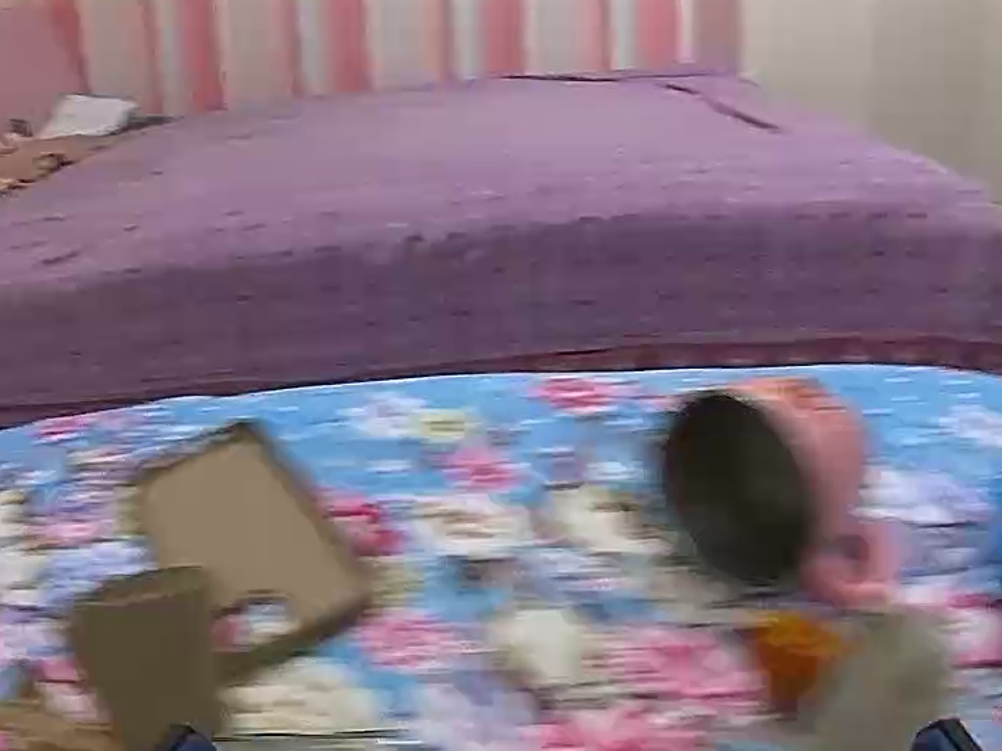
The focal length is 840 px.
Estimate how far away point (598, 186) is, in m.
0.953
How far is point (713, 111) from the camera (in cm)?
145.3
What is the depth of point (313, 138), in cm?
142.4
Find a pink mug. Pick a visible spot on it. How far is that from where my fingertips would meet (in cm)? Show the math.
Where the fingertips would meet: pixel (557, 719), depth ≈ 13.1 cm
Pink mug: pixel (765, 465), depth ≈ 29.7 cm
Ahead = object depth - fingertip depth = 29.7 - 13.1 = 16.6 cm
Right of the fingertips ≈ 7.5 cm
Down from the fingertips ≈ -4.7 cm
Straight-line distance = √(ahead² + right² + down²) = √(16.6² + 7.5² + (-4.7)²) = 18.8 cm
